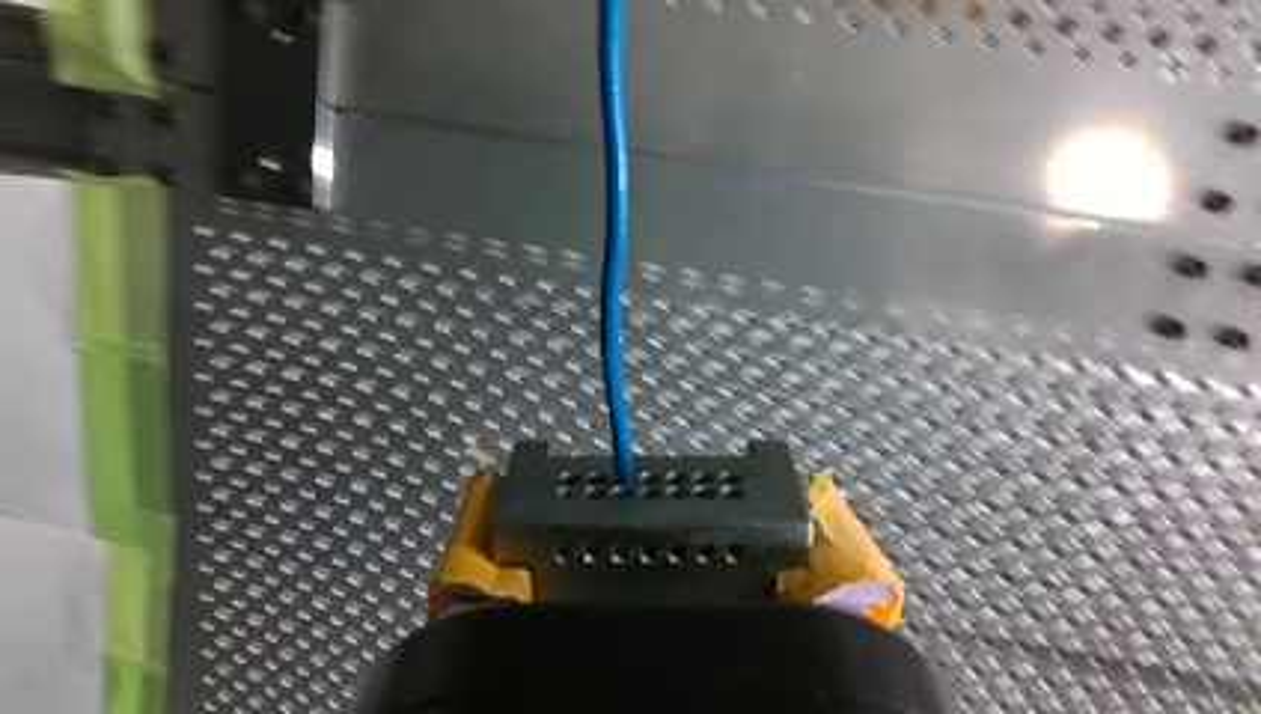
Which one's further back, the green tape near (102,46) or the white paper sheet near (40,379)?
the white paper sheet
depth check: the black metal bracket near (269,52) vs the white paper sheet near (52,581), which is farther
the white paper sheet
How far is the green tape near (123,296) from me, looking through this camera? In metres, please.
0.477 meters
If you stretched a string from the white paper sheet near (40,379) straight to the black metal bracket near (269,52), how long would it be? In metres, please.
0.232 meters
